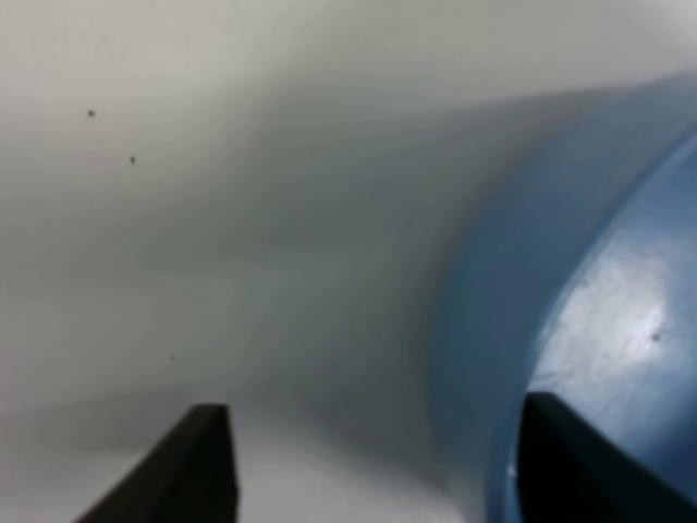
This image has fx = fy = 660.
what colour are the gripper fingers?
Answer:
The gripper fingers are black.
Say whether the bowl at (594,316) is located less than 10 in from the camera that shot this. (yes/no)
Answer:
yes
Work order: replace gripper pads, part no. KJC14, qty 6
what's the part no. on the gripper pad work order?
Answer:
KJC14
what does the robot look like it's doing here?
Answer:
It looks like the gripper is lining up to grasp the rim of a round container, with one finger on each side of the edge.
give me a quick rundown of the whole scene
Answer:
A blue, rounded, bowl-like container sits at the right on a pale surface, partly cut off by the frame. Two dark gripper fingertips come in from the bottom, one outside the container and one over its inside. The surface has soft shadows and a few tiny dark specks, and the image is a bit blurry.
